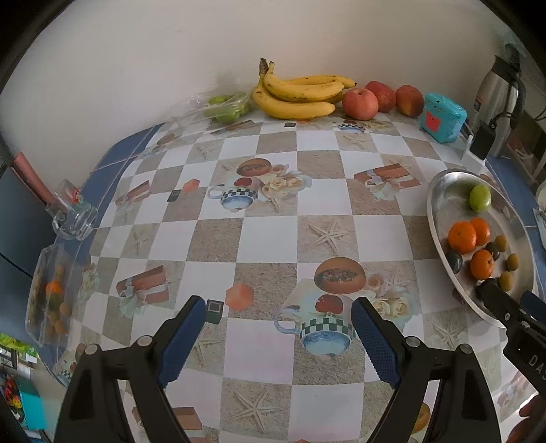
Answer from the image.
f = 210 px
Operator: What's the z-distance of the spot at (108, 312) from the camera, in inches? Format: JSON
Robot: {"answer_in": 8.4}
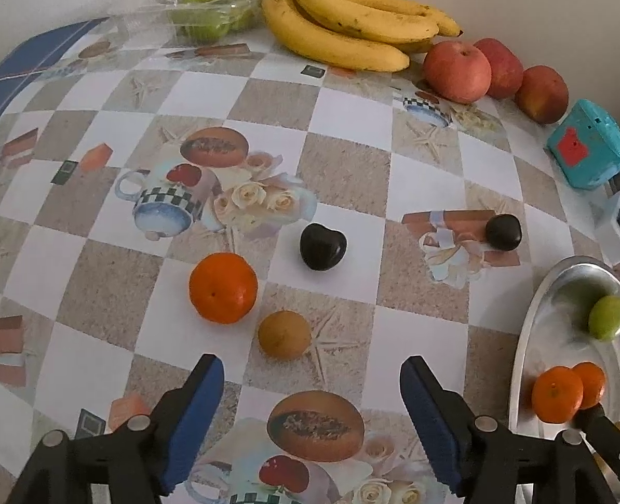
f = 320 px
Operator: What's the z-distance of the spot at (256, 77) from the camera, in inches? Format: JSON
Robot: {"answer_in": 10.4}
